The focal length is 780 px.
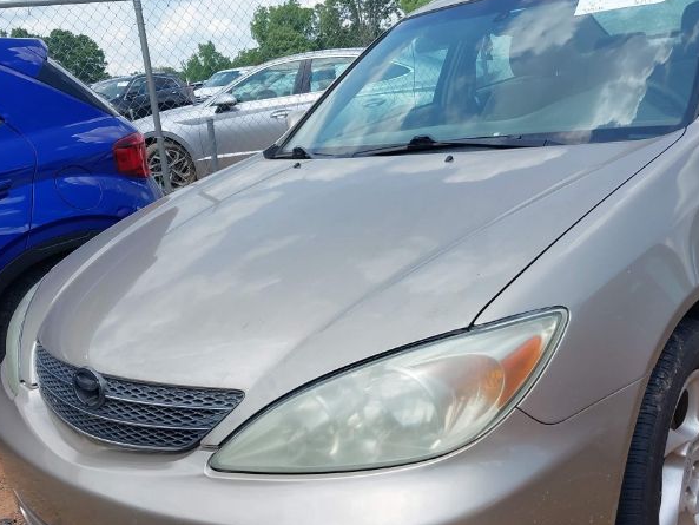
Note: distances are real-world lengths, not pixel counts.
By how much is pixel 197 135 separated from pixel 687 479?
7.17m

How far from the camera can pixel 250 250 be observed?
1.98 metres

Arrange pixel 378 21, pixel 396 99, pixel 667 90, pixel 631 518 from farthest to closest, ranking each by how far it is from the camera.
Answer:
pixel 378 21
pixel 396 99
pixel 667 90
pixel 631 518

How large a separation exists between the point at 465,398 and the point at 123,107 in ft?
33.7

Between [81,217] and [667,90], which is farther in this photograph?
[81,217]

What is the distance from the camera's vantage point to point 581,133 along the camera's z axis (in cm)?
217

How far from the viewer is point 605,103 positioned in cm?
224

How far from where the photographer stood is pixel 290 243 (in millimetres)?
1945

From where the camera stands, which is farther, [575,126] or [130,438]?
[575,126]

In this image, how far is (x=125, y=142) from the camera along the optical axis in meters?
3.56

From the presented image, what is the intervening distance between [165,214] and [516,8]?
4.60ft

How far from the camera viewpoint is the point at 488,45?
2.76m

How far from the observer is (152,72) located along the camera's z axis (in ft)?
19.7

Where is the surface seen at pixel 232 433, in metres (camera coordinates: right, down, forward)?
(-0.22, 0.33, 1.47)

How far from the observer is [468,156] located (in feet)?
7.34

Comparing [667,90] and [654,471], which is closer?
[654,471]

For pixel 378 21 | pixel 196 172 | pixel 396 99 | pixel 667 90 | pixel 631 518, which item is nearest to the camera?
pixel 631 518

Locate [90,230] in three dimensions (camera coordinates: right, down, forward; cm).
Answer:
(-113, -14, 339)

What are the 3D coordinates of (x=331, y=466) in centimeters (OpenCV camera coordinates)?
(-3, 37, 138)

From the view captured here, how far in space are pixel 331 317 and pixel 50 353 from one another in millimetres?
799

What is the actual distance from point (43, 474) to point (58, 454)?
0.20ft

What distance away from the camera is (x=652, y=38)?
2.34m

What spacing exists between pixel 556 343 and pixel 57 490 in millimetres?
1093
